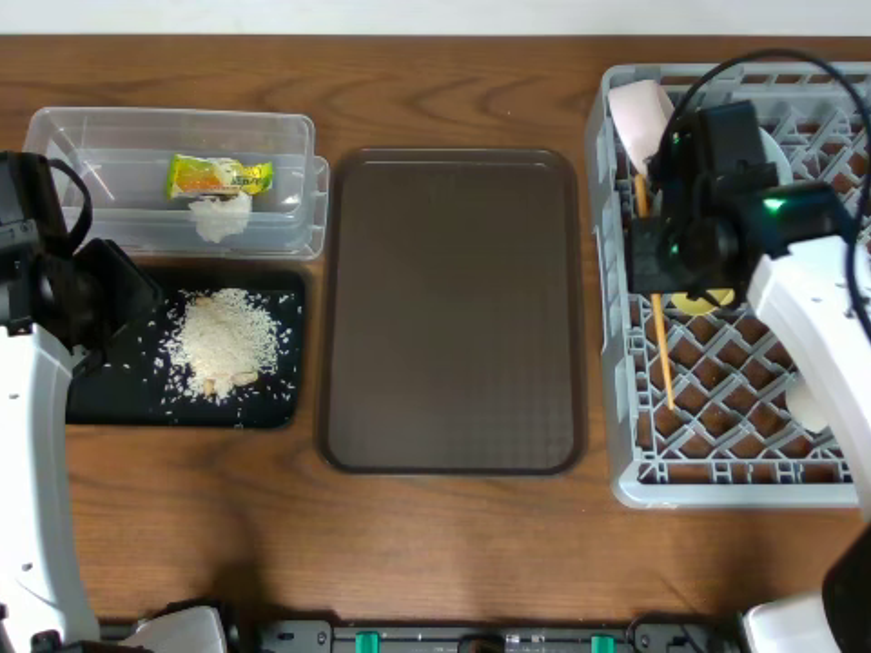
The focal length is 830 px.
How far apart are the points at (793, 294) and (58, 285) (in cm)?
44.7
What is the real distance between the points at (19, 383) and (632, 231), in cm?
49.3
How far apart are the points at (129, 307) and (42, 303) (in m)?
0.174
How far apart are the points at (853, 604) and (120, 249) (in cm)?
58.2
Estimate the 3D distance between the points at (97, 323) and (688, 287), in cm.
48.6
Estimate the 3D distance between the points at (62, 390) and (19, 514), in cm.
9.1
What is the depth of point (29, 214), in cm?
54.6
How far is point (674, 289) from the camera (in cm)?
71.9
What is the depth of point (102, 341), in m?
0.661
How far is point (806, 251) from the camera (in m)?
0.518
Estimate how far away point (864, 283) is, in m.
0.503
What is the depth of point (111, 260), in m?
0.656
